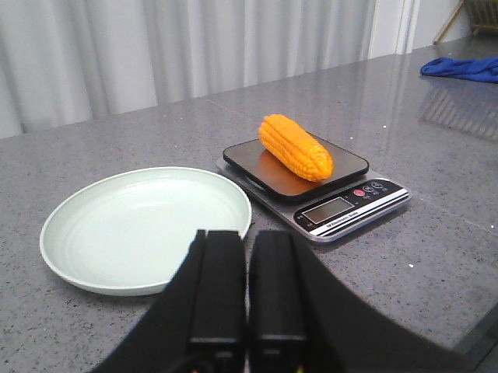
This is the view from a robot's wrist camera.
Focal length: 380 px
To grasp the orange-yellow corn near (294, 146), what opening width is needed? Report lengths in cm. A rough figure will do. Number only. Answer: 5
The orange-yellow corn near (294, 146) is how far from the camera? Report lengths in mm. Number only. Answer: 432
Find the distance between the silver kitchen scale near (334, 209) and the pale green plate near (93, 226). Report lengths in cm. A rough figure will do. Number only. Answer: 25
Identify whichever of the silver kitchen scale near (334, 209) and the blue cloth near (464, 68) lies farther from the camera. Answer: blue cloth
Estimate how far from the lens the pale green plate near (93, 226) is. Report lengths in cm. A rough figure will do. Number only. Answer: 40
